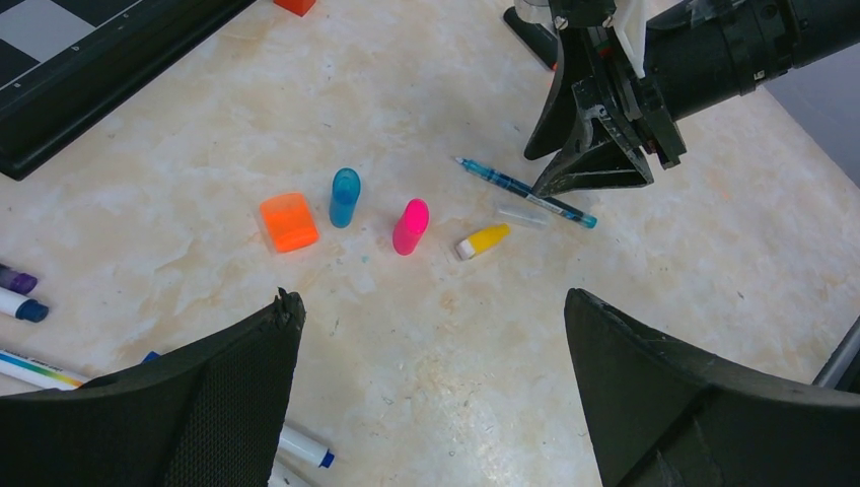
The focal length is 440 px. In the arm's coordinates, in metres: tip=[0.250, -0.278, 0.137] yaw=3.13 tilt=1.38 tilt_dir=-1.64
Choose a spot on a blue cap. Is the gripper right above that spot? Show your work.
Blue cap: pixel (30, 311)
Spot straight below the gripper: (374, 373)
Gap right in the picture ≈ -0.168 m
Gap up in the picture ≈ 0.015 m
Picture right, in the arm's axes = (cos(yaw), sin(yaw)) = (cos(3.13), sin(3.13)) = (-1.000, 0.012)
Picture up, in the arm's axes = (-sin(yaw), cos(yaw)) = (-0.012, -1.000)
Move = gap right × picture right + gap up × picture up = -0.168 × (-1.000, 0.012) + 0.015 × (-0.012, -1.000) = (0.168, -0.017) m
Goal = tip + move = (0.250, -0.278) + (0.168, -0.017) = (0.418, -0.295) m
Length of the move = √(0.168² + (-0.017)²) = 0.169 m
Lined up (within 0.02 m)? 0.169 ≥ 0.02, so no
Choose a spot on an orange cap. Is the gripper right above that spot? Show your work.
Orange cap: pixel (288, 218)
Spot straight below the gripper: (374, 373)
Gap right in the picture ≈ -0.061 m
Gap up in the picture ≈ 0.082 m
Picture right, in the arm's axes = (cos(yaw), sin(yaw)) = (cos(3.13), sin(3.13)) = (-1.000, 0.012)
Picture up, in the arm's axes = (-sin(yaw), cos(yaw)) = (-0.012, -1.000)
Move = gap right × picture right + gap up × picture up = -0.061 × (-1.000, 0.012) + 0.082 × (-0.012, -1.000) = (0.060, -0.083) m
Goal = tip + move = (0.250, -0.278) + (0.060, -0.083) = (0.310, -0.361) m
Length of the move = √(0.060² + (-0.083)²) = 0.102 m
Lined up (within 0.02 m)? 0.102 ≥ 0.02, so no
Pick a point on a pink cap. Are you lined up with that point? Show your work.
Pink cap: pixel (410, 228)
Spot straight below the gripper: (374, 373)
Gap right in the picture ≈ 0.010 m
Gap up in the picture ≈ 0.079 m
Picture right, in the arm's axes = (cos(yaw), sin(yaw)) = (cos(3.13), sin(3.13)) = (-1.000, 0.012)
Picture up, in the arm's axes = (-sin(yaw), cos(yaw)) = (-0.012, -1.000)
Move = gap right × picture right + gap up × picture up = 0.010 × (-1.000, 0.012) + 0.079 × (-0.012, -1.000) = (-0.011, -0.079) m
Goal = tip + move = (0.250, -0.278) + (-0.011, -0.079) = (0.239, -0.357) m
Length of the move = √((-0.011)² + (-0.079)²) = 0.080 m
Lined up (within 0.02 m)? 0.080 ≥ 0.02, so no
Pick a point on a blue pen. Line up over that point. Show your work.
Blue pen: pixel (482, 171)
Spot straight below the gripper: (374, 373)
Gap right in the picture ≈ 0.068 m
Gap up in the picture ≈ 0.151 m
Picture right, in the arm's axes = (cos(yaw), sin(yaw)) = (cos(3.13), sin(3.13)) = (-1.000, 0.012)
Picture up, in the arm's axes = (-sin(yaw), cos(yaw)) = (-0.012, -1.000)
Move = gap right × picture right + gap up × picture up = 0.068 × (-1.000, 0.012) + 0.151 × (-0.012, -1.000) = (-0.070, -0.150) m
Goal = tip + move = (0.250, -0.278) + (-0.070, -0.150) = (0.180, -0.428) m
Length of the move = √((-0.070)² + (-0.150)²) = 0.166 m
Lined up before the move (within 0.02 m)? 0.166 ≥ 0.02, so no
